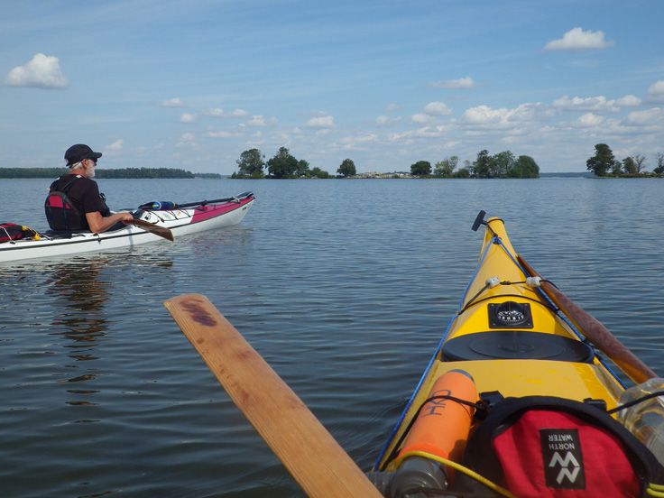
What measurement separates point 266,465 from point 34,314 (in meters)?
4.85

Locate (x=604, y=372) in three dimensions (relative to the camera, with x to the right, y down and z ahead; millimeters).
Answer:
(1745, 788, 3417)

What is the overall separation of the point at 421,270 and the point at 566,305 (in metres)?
5.59

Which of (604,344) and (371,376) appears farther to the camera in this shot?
(371,376)

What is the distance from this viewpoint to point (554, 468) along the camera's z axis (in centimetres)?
196

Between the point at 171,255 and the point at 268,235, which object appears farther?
the point at 268,235

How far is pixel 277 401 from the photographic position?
212 cm

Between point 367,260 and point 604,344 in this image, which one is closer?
point 604,344

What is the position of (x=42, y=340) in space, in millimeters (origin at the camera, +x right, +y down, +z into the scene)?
(-3143, 996, 5799)

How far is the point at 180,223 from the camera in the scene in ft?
48.3

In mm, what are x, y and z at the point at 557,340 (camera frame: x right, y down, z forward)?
(1657, 672, 3919)

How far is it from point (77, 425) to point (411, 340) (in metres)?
3.35

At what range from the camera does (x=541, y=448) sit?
6.51 ft

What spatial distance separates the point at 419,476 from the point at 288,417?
1.78 ft

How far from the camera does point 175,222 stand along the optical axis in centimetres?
1456

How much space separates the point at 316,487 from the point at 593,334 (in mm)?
2726

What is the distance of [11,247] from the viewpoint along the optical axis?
33.6ft

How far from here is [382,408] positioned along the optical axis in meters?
4.18

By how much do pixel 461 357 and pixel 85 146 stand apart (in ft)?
29.4

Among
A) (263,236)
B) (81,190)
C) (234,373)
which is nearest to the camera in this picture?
(234,373)

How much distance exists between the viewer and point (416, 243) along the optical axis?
13754 millimetres

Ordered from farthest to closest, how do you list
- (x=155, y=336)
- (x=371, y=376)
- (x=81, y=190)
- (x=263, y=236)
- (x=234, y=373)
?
(x=263, y=236)
(x=81, y=190)
(x=155, y=336)
(x=371, y=376)
(x=234, y=373)

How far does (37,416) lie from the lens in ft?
13.1
